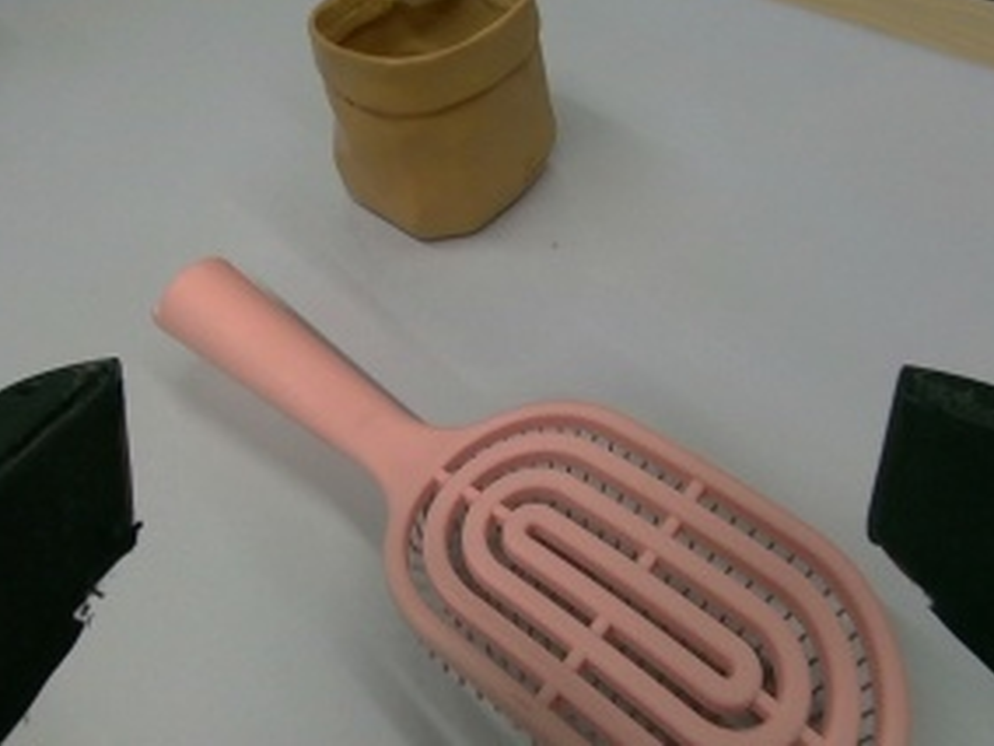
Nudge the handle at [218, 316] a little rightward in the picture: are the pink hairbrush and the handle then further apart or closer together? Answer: closer together
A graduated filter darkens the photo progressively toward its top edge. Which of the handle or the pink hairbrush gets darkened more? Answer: the handle
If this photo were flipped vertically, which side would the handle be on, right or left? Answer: left
